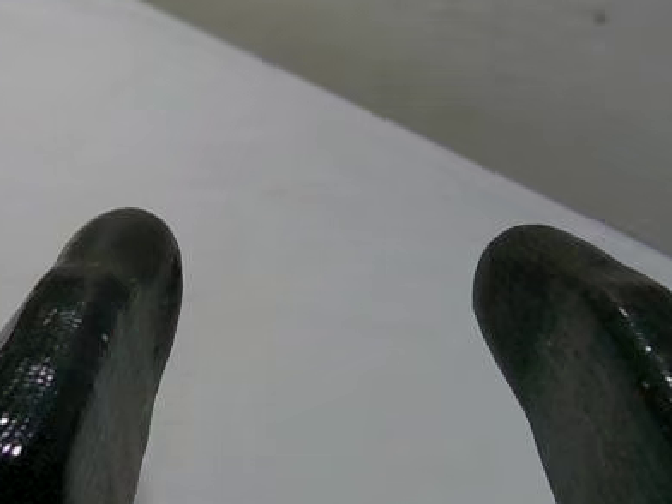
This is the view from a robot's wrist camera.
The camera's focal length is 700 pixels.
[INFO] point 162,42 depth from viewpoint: 30 inches
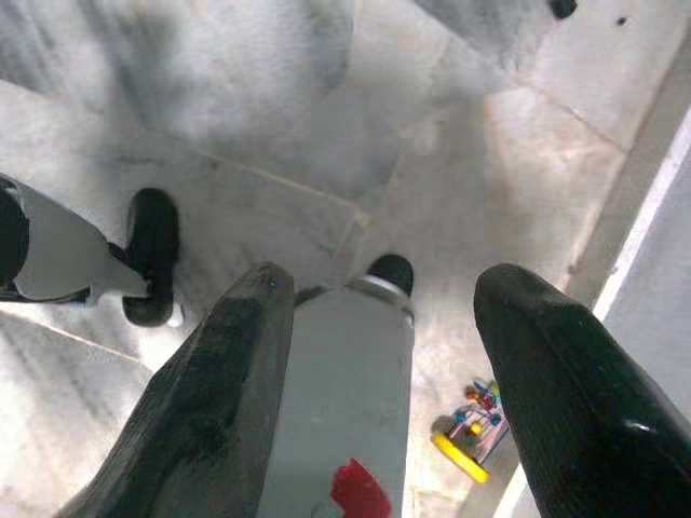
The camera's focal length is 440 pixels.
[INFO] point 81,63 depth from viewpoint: 24 inches
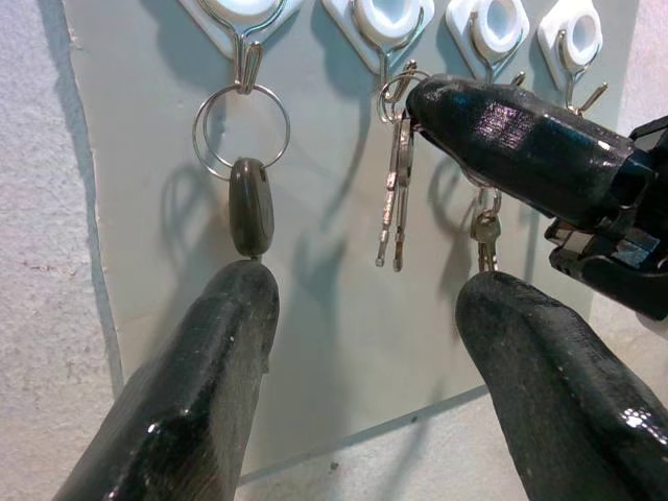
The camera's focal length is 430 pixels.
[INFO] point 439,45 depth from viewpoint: 8 inches
